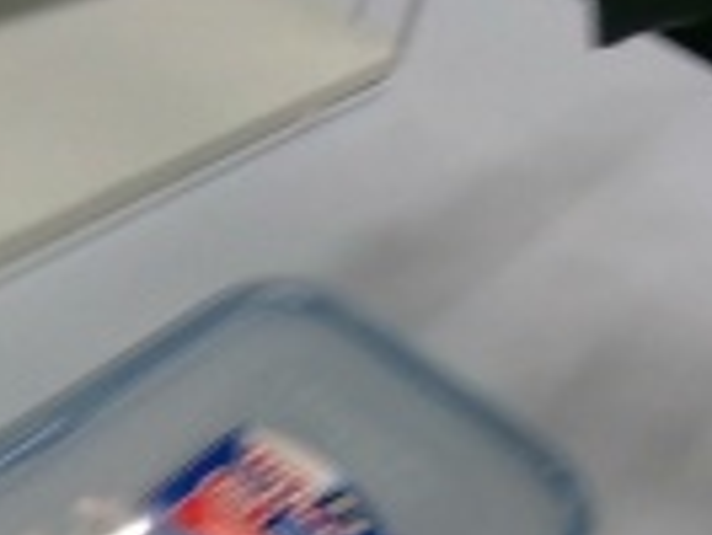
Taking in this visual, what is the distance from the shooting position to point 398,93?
0.439 m

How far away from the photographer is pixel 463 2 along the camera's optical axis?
520 mm

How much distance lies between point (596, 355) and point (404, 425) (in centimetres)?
13.9

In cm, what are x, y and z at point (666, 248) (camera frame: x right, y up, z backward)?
(10.9, 0.6, -41.3)

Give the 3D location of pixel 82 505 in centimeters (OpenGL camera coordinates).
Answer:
(-4.6, -4.0, -19.0)

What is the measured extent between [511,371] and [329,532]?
0.144 metres

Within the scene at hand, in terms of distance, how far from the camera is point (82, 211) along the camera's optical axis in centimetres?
31.6

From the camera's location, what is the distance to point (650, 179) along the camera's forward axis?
1.481ft

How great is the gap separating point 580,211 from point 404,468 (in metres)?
0.215

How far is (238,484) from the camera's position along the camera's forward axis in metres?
0.203

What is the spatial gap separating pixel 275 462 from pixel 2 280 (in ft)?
0.396

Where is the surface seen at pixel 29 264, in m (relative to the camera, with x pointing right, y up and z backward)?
(-0.086, 0.000, -0.304)

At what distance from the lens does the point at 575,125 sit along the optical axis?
18.30 inches

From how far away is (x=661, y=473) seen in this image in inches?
12.64

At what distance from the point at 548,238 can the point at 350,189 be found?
0.070 m

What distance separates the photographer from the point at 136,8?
400 mm

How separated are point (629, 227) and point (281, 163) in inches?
5.05

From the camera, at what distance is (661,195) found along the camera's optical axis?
44.4cm
